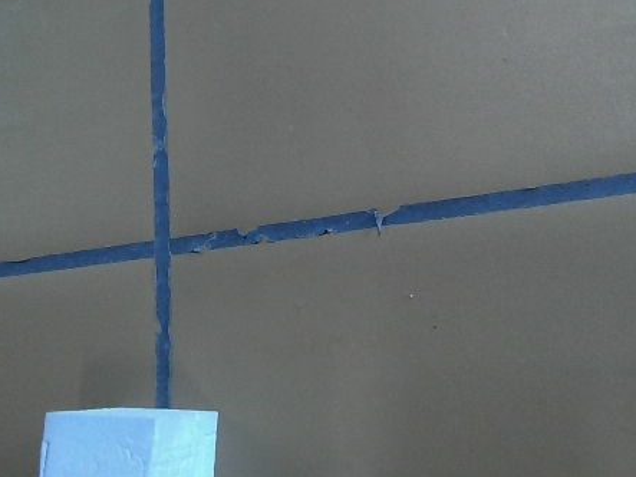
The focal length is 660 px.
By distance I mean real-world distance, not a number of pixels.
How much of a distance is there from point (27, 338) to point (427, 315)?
0.775 ft

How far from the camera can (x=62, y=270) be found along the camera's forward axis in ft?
1.323

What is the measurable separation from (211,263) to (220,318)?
1.21 inches

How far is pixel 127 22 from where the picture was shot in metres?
0.421

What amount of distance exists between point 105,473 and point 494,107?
255mm

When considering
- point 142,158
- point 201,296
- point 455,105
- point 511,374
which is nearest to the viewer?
point 511,374

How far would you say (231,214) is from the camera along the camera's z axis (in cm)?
37.4

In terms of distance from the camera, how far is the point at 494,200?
32.8cm

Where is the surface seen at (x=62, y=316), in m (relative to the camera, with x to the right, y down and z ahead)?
(-0.148, 0.045, 0.398)

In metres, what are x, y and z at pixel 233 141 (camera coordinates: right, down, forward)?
(-0.048, -0.055, 0.382)

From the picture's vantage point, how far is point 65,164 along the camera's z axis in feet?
1.365

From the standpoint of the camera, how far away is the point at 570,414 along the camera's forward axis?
30.1 centimetres

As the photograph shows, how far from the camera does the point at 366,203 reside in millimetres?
350

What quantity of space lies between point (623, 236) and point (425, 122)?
11.4cm

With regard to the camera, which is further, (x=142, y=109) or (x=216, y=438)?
(x=142, y=109)

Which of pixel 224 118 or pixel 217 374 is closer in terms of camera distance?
pixel 217 374

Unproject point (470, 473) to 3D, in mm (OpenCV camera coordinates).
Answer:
(72, 111, 311)

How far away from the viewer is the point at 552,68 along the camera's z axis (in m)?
0.330

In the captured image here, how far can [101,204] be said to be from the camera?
40.3 cm

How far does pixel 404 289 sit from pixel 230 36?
0.602ft

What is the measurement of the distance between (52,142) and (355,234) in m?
0.206

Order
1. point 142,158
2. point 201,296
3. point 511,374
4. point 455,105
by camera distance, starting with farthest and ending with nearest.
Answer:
point 142,158, point 201,296, point 455,105, point 511,374

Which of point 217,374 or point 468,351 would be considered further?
point 217,374
